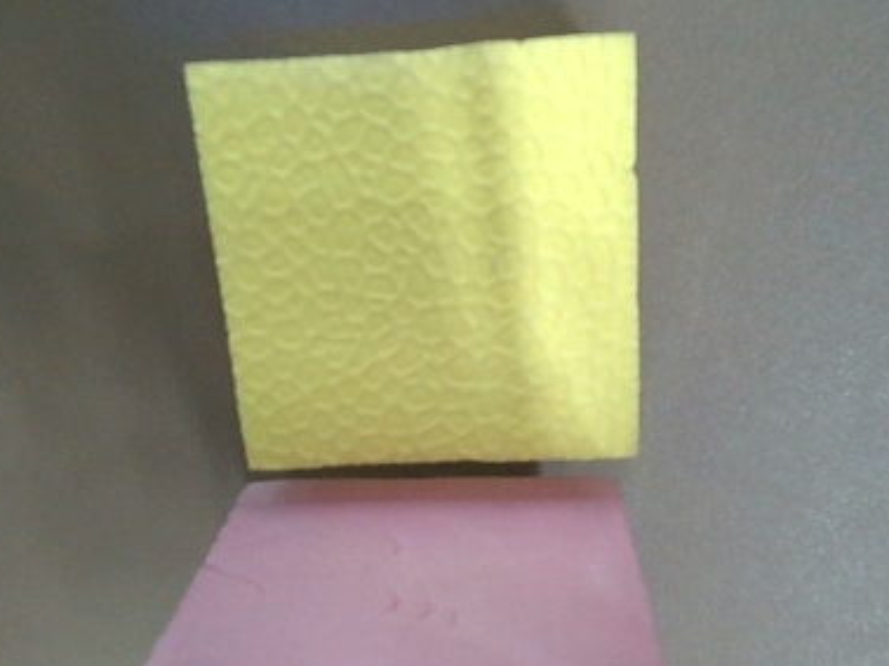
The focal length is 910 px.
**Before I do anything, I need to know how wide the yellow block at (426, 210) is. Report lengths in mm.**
60

